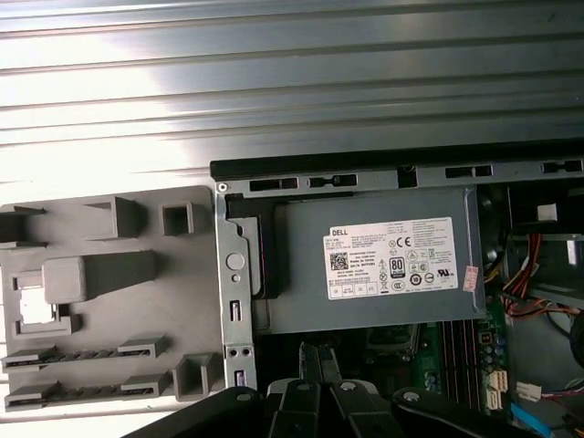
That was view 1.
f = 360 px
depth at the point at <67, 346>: 36.1 cm
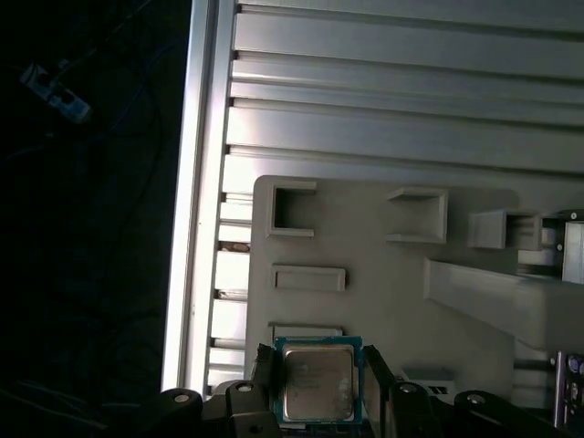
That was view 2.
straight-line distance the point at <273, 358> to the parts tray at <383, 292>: 16.2 cm
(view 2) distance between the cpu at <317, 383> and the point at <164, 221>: 107.0 cm
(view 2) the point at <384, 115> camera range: 30.1 cm
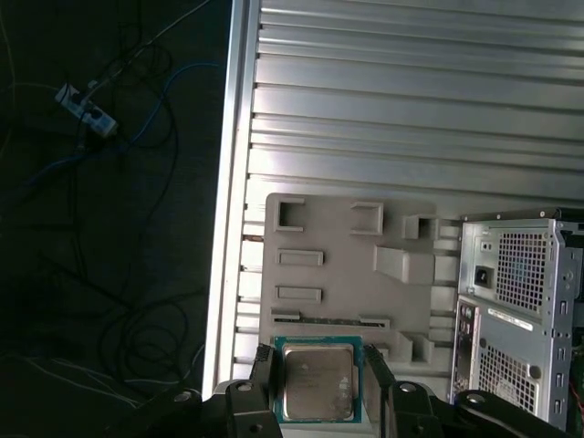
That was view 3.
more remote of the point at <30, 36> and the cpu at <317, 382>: The point at <30, 36>
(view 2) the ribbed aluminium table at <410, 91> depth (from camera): 30.1 cm
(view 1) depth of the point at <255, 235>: 20.0 cm
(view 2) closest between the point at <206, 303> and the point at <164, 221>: The point at <206, 303>
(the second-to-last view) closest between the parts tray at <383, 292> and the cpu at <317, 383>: The cpu
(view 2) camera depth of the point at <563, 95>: 30.1 cm
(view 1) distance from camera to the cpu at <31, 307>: 35.1 cm
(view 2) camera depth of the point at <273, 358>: 14.8 cm
